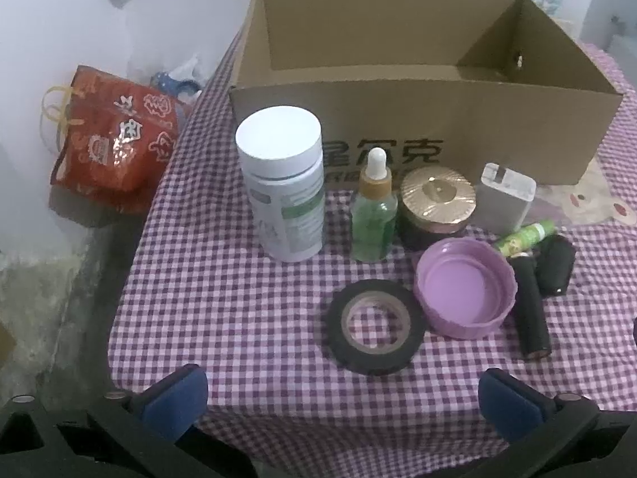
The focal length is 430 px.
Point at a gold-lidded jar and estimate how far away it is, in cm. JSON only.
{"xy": [437, 195], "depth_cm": 28.8}
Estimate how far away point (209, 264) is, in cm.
30.8
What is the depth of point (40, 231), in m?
0.780
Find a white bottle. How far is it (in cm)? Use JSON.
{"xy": [280, 142], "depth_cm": 22.9}
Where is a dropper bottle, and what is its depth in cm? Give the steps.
Pixel: (374, 205)
Edges: (351, 204), (397, 204)
Span in pixels = 397 − 351 = 46 px
True span ≈ 2.9 cm
Distance from the camera = focal length × true span ÷ span in pixels = 430 × 2.9 ÷ 46 = 27.1 cm
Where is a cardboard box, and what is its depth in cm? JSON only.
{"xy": [503, 68], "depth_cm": 46.1}
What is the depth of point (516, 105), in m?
0.274
